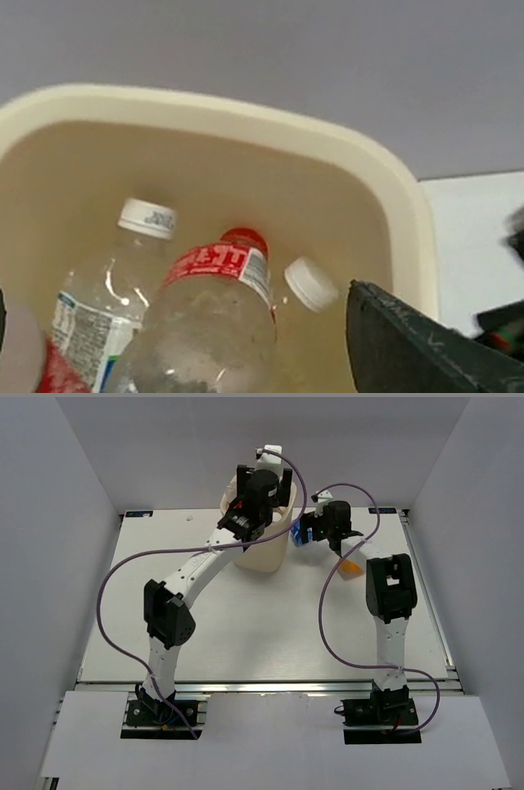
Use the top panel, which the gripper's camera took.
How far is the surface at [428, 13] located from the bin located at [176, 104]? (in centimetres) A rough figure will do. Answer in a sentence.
The estimated distance from the bin located at [176, 104] to the surface at [428, 13] is 23 centimetres.
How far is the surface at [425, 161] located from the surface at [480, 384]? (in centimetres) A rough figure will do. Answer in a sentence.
The estimated distance from the surface at [480, 384] to the surface at [425, 161] is 50 centimetres.
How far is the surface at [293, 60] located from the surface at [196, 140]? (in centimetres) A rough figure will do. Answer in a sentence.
The estimated distance from the surface at [196, 140] to the surface at [293, 60] is 19 centimetres.
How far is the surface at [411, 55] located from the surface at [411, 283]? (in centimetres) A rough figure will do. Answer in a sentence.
The estimated distance from the surface at [411, 283] to the surface at [411, 55] is 26 centimetres.
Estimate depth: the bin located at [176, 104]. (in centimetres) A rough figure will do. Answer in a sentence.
Looking through the camera, the bin located at [176, 104] is about 28 centimetres away.
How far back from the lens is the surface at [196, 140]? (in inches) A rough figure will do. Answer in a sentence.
The surface at [196, 140] is at a depth of 11 inches.
